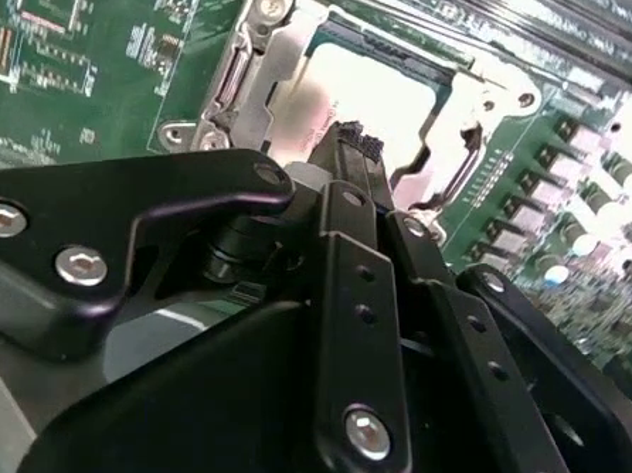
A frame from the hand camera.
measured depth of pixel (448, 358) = 4 in
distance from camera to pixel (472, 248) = 8 in
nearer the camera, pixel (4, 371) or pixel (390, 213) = pixel (4, 371)
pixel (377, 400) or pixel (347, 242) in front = pixel (377, 400)
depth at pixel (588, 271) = 8 in
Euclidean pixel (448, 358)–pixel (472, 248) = 5 in
